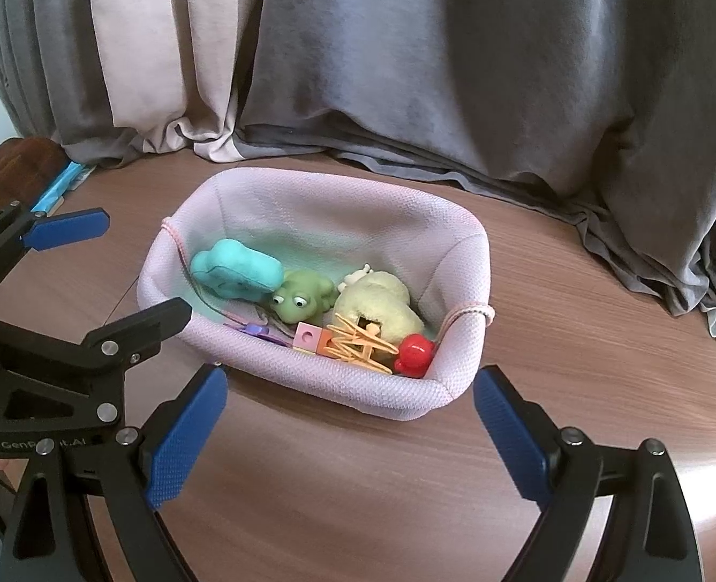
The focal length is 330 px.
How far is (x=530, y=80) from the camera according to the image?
0.258 m

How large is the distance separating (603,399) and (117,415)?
368mm

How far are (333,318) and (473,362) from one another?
95 mm

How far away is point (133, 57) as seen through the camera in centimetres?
27.2

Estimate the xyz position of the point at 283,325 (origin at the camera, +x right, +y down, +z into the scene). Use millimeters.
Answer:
(-63, 29, 273)

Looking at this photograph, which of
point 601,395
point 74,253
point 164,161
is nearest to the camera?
point 601,395

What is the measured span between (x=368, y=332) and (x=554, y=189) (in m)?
0.349

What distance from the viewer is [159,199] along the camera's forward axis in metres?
0.414

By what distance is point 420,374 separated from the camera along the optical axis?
0.189 meters

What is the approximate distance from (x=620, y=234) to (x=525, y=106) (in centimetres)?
21.3

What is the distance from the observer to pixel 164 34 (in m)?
0.274

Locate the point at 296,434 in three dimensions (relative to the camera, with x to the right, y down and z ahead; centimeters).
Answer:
(-4.8, 11.5, 24.1)

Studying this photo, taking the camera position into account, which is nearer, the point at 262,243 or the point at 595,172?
the point at 262,243

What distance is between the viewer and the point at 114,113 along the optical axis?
1.039ft

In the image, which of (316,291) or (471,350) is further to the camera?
(316,291)

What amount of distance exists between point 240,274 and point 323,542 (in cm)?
20.9

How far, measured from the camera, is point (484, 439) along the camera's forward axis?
23.7cm

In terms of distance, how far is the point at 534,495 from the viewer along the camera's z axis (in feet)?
0.212

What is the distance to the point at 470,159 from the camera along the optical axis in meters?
0.397

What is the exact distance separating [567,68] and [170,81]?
0.500m

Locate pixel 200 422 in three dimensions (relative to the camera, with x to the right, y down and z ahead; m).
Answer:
(-0.049, 0.042, 0.089)

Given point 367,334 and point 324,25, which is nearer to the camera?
point 367,334

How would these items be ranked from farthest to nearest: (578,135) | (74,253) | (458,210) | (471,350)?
(74,253)
(578,135)
(458,210)
(471,350)
